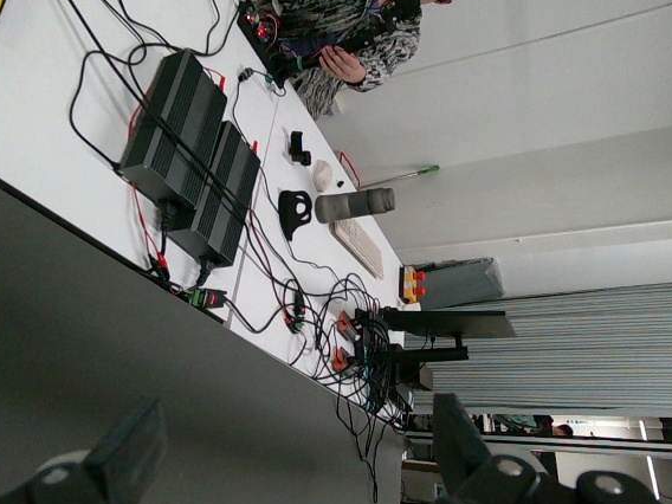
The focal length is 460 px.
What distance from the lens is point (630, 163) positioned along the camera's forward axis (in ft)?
8.26

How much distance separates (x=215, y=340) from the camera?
2.637 ft

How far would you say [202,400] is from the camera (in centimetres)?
75.4

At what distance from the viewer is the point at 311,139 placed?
1294 millimetres

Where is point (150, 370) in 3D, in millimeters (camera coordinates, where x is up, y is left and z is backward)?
(-173, 269, -660)

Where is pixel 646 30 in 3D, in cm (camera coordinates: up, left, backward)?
(98.5, -137.7, -203.1)

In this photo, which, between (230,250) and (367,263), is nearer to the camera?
(230,250)

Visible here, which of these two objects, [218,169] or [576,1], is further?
[576,1]

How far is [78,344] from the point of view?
22.06 inches

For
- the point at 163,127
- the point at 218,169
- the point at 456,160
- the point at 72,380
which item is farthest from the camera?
the point at 456,160

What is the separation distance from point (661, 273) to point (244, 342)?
258.3 centimetres

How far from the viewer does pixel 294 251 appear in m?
1.12

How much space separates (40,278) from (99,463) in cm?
50.2

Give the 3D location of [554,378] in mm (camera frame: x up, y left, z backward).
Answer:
(-722, -1250, -2628)

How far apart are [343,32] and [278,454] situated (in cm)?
128.8

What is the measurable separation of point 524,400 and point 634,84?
176.8 centimetres

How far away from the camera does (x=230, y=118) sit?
0.93 metres

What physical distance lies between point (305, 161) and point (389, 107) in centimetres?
157.2

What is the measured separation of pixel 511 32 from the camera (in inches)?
83.46

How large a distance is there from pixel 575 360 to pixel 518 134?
1.34 meters

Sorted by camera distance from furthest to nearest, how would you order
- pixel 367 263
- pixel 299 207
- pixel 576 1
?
1. pixel 576 1
2. pixel 367 263
3. pixel 299 207

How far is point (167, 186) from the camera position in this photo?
665mm
